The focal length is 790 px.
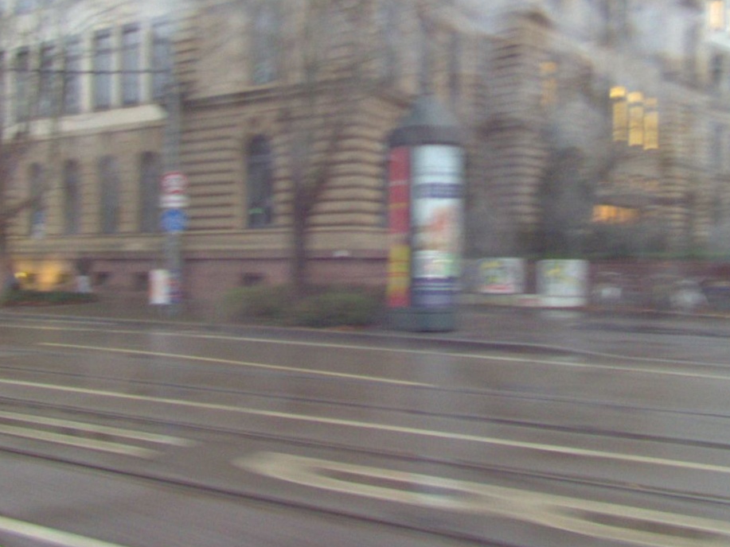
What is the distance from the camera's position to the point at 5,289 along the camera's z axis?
1003 inches

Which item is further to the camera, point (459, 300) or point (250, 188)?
point (250, 188)

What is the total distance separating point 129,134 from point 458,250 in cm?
1761

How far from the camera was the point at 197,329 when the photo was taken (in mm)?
19116

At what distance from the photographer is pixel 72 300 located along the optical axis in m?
26.9

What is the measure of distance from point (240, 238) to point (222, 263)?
1.08 m

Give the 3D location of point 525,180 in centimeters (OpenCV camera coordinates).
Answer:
(640, -363, 3129)

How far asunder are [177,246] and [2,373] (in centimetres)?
1747

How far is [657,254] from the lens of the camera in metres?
22.8

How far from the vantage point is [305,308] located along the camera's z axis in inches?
718

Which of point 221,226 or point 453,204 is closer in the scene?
point 453,204

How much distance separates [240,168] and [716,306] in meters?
15.6

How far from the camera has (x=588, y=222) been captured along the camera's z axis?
24920mm

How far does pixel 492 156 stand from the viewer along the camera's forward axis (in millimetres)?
32112

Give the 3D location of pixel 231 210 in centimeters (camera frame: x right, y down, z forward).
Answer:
(-454, -212, 2724)

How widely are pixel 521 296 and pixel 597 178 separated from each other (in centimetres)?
435

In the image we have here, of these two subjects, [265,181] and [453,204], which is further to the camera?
[265,181]

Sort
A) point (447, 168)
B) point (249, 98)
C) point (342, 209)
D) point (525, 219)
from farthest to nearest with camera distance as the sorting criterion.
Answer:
point (525, 219) > point (249, 98) > point (342, 209) > point (447, 168)

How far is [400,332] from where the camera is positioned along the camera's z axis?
16.8 m

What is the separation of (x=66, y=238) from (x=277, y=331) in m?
17.7

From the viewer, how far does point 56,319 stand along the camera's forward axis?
22207mm

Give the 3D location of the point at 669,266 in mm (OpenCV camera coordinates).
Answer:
(8751, -194, 22551)

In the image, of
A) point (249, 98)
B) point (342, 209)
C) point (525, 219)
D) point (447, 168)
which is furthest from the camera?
point (525, 219)
